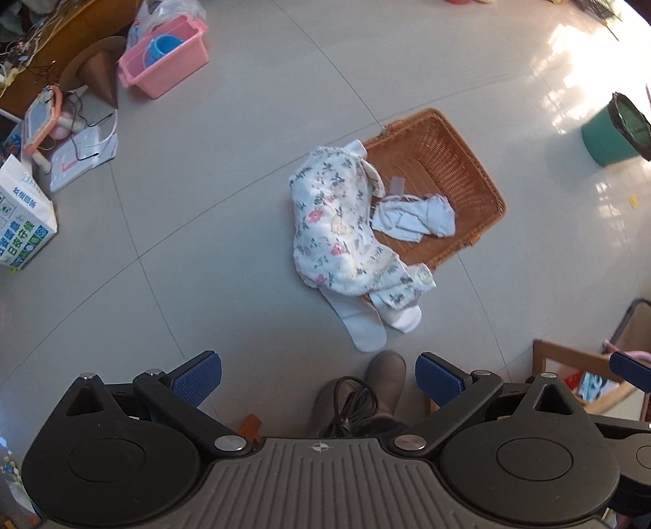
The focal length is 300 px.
* **the basket @ (x=447, y=162) depth from viewpoint (cm):** 67.5
* **direct distance the basket @ (x=447, y=162)–the floral onesie @ (x=341, y=232) (cm):** 34.1
* **3D dist pixel (x=394, y=519) to pixel (x=109, y=217) (cm):** 107.3
* **measured distance pixel (x=252, y=180) to pixel (x=442, y=377) (cm):** 78.6
* **proximity winner the floral onesie @ (x=341, y=232) vs pixel (x=252, y=180):** floral onesie @ (x=341, y=232)
